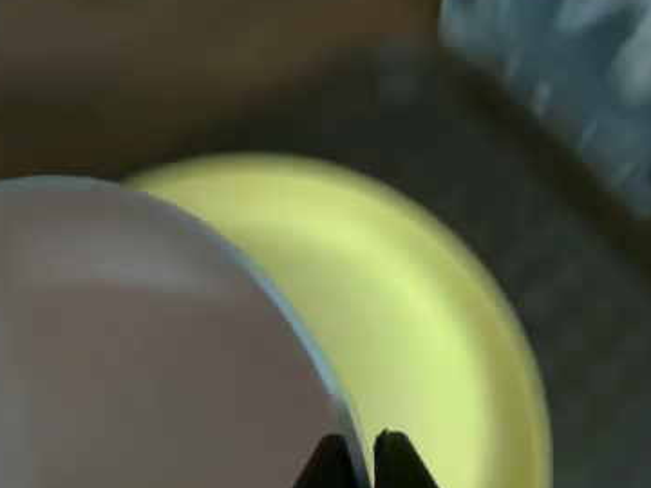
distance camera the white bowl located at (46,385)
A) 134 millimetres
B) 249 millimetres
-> A
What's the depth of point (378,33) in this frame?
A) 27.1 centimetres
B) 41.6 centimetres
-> A
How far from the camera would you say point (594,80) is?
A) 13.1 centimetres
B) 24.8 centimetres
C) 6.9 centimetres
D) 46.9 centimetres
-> B
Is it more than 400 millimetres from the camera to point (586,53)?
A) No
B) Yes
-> A
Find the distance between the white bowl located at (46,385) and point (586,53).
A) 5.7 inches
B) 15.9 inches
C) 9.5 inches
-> C
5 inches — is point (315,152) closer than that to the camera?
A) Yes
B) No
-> B
